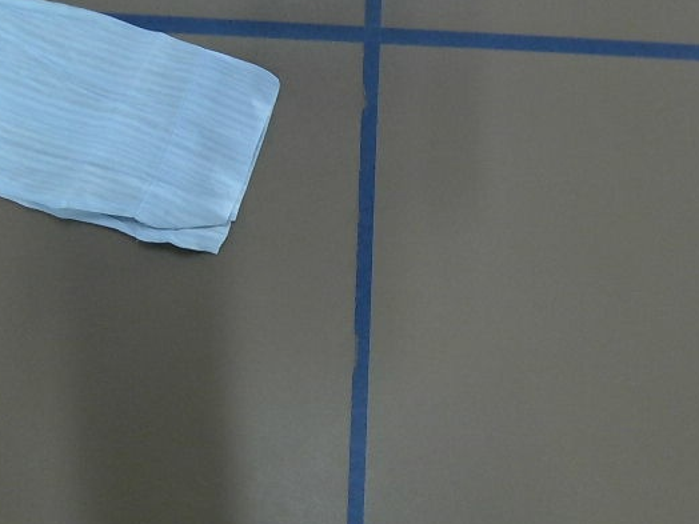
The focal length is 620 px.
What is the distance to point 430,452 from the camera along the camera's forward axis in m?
0.380

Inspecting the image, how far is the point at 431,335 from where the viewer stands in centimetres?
37.8

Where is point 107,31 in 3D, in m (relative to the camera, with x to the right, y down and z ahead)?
(-0.144, -0.137, 0.361)

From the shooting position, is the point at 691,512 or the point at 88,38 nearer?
the point at 88,38

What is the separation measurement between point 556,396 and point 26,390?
12.54 inches

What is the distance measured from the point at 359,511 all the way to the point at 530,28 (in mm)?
313

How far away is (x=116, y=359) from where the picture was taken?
1.199ft

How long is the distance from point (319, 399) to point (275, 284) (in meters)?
0.074

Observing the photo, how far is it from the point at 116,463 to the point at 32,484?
0.050m

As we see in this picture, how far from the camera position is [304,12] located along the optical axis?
36.8cm

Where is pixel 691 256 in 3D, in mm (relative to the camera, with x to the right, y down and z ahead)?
(214, -3, 388)

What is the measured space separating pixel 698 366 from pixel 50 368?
1.297 feet

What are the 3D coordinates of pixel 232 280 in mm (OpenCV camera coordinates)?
(-70, 11, 369)

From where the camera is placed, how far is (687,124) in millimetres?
386

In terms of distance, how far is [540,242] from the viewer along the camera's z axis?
1.251 ft

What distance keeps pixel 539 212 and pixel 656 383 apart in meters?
0.130

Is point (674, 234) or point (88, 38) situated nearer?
point (88, 38)

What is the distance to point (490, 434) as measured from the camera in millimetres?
382

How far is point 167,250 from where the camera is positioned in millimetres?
367

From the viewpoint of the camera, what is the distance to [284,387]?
0.373 meters

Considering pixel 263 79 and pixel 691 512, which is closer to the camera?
pixel 263 79
